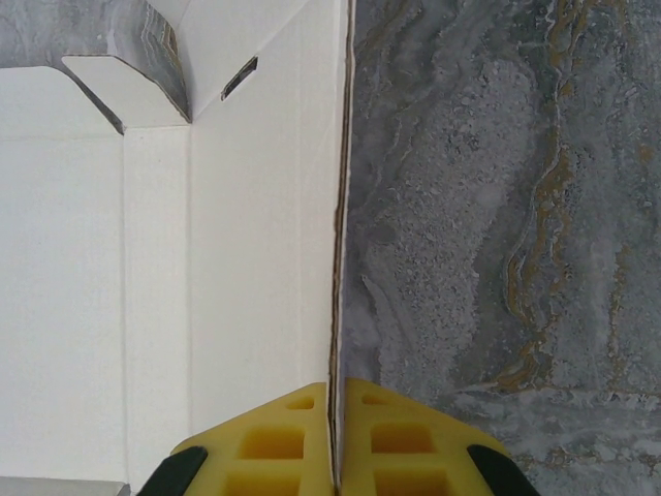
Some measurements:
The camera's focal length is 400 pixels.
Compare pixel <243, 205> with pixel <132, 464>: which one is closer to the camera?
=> Pixel <243, 205>.
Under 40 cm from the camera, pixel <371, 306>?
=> Yes.
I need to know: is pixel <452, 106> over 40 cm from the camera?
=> No.
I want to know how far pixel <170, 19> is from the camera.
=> 20.5 cm.
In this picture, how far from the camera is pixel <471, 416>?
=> 21.3 cm.
